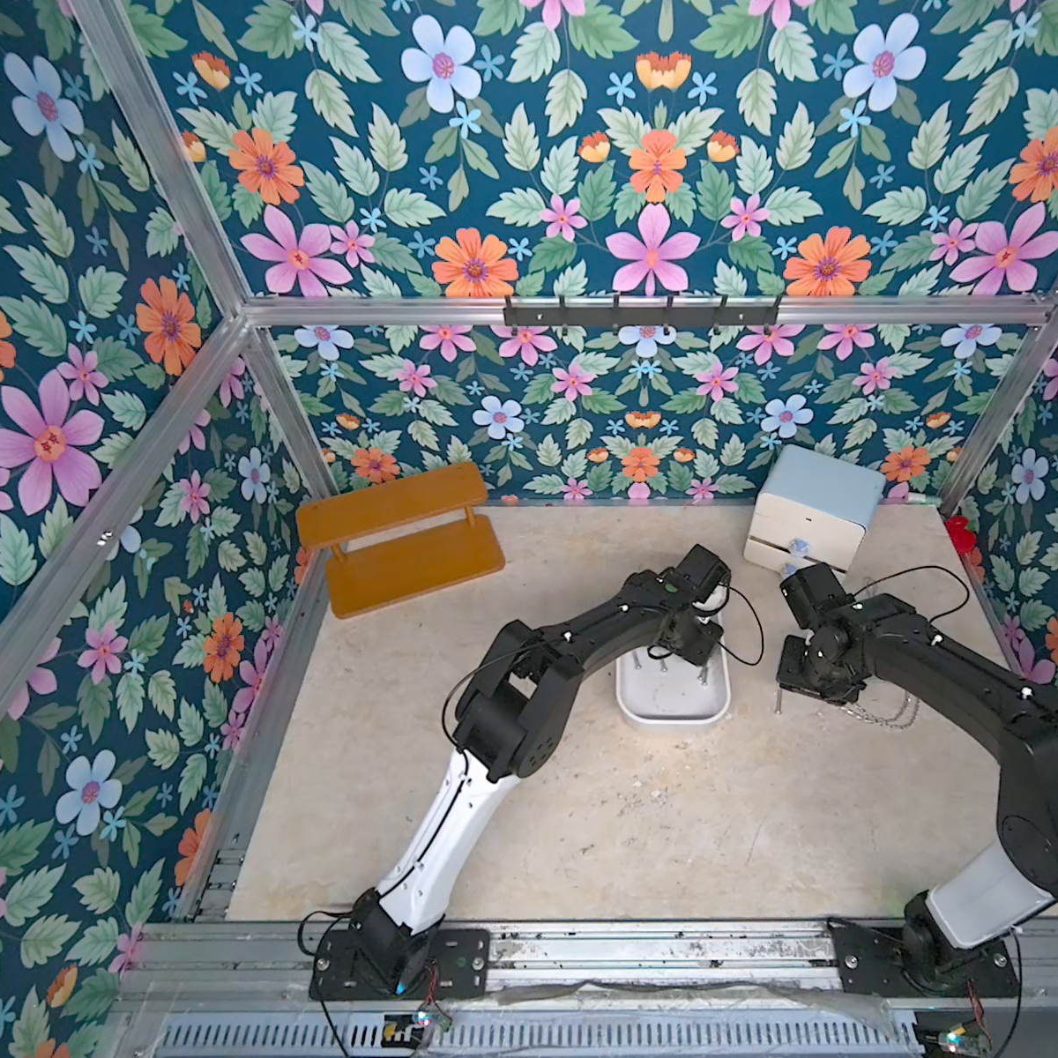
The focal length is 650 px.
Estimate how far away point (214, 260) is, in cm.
87.7
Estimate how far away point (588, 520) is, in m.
1.205
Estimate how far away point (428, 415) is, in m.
1.113
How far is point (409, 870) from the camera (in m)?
0.642
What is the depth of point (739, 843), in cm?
84.1
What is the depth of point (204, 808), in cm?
90.5
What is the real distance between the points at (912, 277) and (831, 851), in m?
0.805
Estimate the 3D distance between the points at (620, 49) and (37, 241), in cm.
63.8
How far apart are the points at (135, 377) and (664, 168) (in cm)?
69.6
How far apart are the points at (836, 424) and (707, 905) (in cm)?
79.1
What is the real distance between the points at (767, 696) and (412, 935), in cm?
57.0
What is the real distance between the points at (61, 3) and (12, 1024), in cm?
101.6
